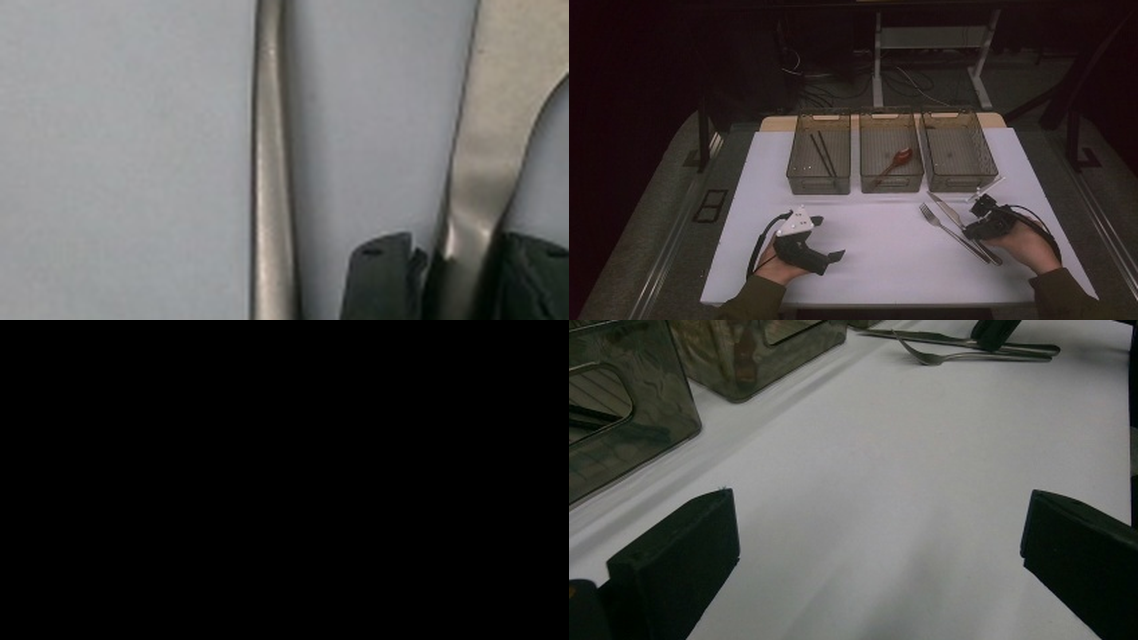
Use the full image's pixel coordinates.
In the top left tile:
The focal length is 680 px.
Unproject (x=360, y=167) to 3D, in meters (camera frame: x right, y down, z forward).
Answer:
(0.012, 0.001, 0.110)

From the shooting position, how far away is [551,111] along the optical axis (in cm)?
9.9

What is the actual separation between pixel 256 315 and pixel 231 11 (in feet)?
0.17

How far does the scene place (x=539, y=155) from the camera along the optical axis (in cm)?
9.7

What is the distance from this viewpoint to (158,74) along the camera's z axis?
0.12 meters

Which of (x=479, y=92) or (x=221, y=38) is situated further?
(x=221, y=38)

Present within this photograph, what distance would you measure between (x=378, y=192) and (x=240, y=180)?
2.3 cm

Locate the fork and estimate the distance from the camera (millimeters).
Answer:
[268,98], 115 millimeters

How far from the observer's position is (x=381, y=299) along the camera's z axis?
78 mm

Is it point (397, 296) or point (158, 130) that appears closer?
point (397, 296)

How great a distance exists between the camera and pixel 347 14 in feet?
0.38

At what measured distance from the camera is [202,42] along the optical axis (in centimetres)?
11.9

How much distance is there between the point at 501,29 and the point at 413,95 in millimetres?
20

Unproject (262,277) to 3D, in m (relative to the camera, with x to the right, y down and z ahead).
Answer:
(-0.003, 0.019, 0.110)

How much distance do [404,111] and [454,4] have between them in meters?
0.02

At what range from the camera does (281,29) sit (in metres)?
0.12

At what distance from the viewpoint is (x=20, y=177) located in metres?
0.12

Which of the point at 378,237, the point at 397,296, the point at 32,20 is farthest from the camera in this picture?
the point at 32,20

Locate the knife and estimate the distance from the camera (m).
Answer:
(520, 82), 0.093 m
